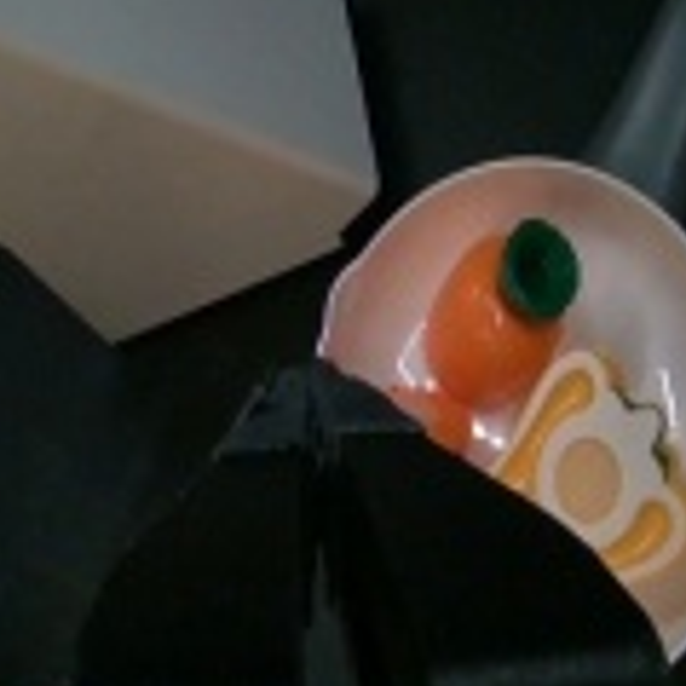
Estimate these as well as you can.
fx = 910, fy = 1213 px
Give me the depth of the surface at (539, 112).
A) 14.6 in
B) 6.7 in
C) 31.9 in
A) 14.6 in
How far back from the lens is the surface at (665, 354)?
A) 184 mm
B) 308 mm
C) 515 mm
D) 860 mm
B) 308 mm
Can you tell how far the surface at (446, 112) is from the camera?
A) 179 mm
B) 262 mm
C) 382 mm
C) 382 mm
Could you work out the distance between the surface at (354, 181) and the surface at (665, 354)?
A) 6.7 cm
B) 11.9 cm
B) 11.9 cm
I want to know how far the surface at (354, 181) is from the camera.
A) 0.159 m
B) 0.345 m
B) 0.345 m
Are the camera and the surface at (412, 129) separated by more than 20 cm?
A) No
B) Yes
B) Yes
